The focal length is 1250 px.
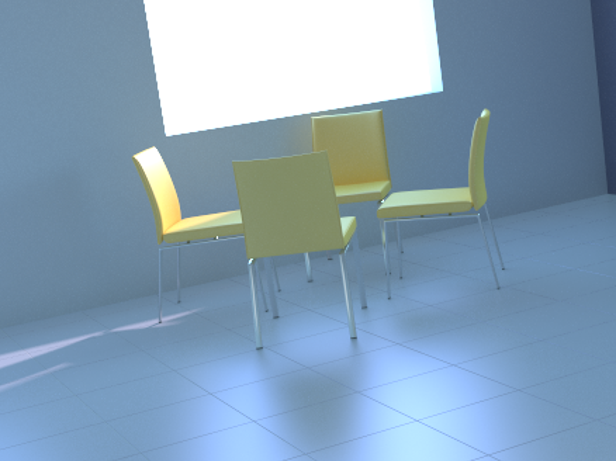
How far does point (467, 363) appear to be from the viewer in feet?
13.3

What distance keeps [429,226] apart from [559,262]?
1181 millimetres

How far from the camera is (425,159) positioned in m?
6.36

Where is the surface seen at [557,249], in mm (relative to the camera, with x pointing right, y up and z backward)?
(1134, -86, -5597)

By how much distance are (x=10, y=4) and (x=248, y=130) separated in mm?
1197

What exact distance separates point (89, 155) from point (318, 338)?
1.61 m

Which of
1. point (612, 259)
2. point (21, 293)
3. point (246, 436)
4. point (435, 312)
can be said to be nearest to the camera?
point (246, 436)

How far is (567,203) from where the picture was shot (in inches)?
266

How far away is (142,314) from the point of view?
5.49m

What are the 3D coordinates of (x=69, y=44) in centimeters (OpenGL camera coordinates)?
(-103, 81, -559)

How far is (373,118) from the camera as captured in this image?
589 centimetres

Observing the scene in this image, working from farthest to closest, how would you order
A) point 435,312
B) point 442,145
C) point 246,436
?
1. point 442,145
2. point 435,312
3. point 246,436

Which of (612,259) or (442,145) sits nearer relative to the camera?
(612,259)

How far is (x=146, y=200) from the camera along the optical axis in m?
5.80

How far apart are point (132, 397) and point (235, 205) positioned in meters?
1.88

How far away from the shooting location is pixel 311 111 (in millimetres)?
6129

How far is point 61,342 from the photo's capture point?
5178 millimetres

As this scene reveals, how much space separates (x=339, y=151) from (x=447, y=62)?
86 cm

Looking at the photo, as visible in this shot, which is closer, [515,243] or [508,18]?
[515,243]

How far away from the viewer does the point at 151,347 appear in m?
4.87

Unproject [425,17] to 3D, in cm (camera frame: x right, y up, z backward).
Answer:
(60, 109, -639)

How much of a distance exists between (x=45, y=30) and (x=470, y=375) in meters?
2.67

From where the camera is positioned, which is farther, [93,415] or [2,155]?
[2,155]
